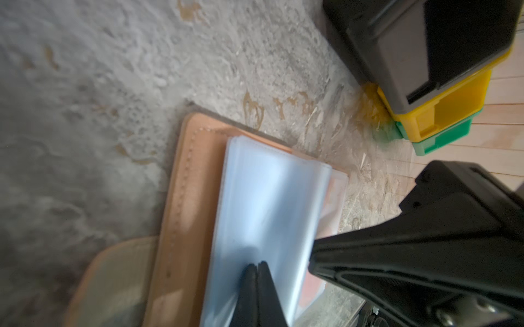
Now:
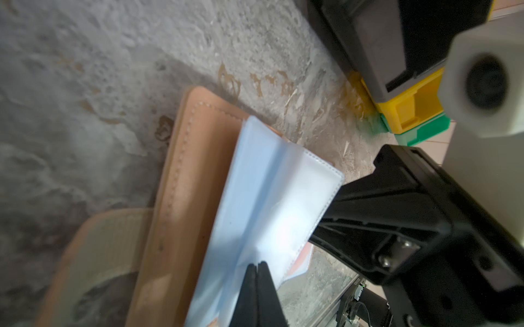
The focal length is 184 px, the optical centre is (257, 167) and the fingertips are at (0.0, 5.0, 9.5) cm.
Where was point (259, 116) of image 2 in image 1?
[281, 138]
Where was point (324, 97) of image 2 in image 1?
[342, 112]
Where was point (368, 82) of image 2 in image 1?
[388, 95]
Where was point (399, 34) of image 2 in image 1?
[423, 48]
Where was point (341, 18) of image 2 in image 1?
[366, 39]
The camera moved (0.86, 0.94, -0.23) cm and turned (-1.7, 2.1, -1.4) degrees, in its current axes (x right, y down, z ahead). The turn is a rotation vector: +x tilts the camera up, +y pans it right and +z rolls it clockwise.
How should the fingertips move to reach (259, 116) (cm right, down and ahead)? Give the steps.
Same point in image 1: (281, 138)
Lens distortion: small
Without the rotation = (281, 138) rotated by (1.7, -2.1, 1.4) degrees = (275, 133)
Shift in y = 133 - 116 = 17 px
Pixels from centre = 133 - 167 = -34 px
Depth = (focal length · move down - pixels from centre · move ahead) / shift = (184 · 0.94 - (-34) · (-0.23)) / 17 = (172.96 - 7.82) / 17 = 165.14 / 17 = 9.7 cm
Right of the camera ≈ 0.1 cm
Down from the camera ≈ -2.5 cm
From the fingertips = (right, down, depth) - fingertips = (0.1, -2.5, 9.7) - (0.0, 5.0, 9.5) = (0.1, -7.5, 0.2) cm
Is that point where the fingertips would close? no
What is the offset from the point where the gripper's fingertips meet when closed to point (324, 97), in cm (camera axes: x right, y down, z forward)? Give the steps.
Same point in image 1: (342, 112)
Lens distortion: small
Without the rotation = (342, 112) rotated by (1.7, -2.1, 1.4) degrees = (336, 109)
Shift in x = 336 - 324 = 12 px
Pixels from centre = 336 - 257 = 79 px
Depth = (focal length · move right - pixels from centre · move ahead) / shift = (184 · 0.86 - 79 · (-0.23)) / 12 = (158.24 - (-18.17)) / 12 = 176.41 / 12 = 14.7 cm
Right of the camera ≈ 5.4 cm
Down from the camera ≈ -5.2 cm
From the fingertips = (right, down, depth) - fingertips = (5.4, -5.2, 14.7) - (0.0, 5.0, 9.5) = (5.4, -10.2, 5.2) cm
Is that point where the fingertips would close? no
